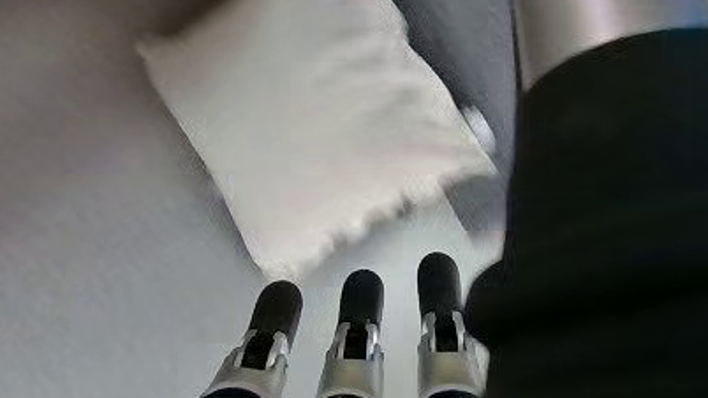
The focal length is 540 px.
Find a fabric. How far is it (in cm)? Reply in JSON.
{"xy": [323, 127], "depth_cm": 64.4}
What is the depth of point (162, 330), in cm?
66.4
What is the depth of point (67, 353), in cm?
59.1
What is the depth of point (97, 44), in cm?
75.1
